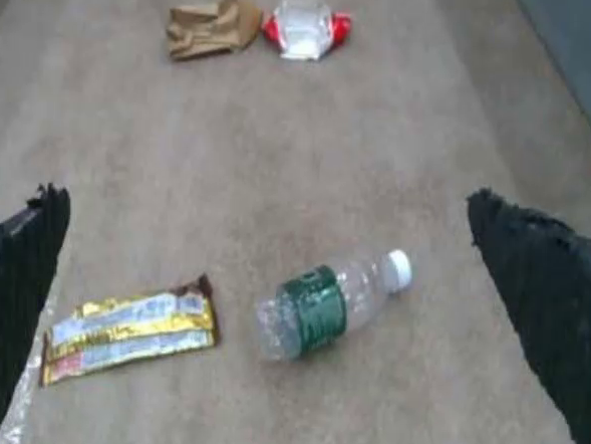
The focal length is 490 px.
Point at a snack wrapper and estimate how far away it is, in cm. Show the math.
Pixel: (107, 334)
Edge pixels: (43, 349), (212, 309)
Size in pixels = √((212 − 43)² + (349 − 309)²) = 174 px
Actual size ≈ 19.8 cm
Distance from the camera = focal length × actual size / size in pixels = 490 × 19.8 / 174 = 55.8 cm
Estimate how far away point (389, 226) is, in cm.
61.2
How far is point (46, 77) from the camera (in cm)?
92.6
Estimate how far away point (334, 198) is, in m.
0.651
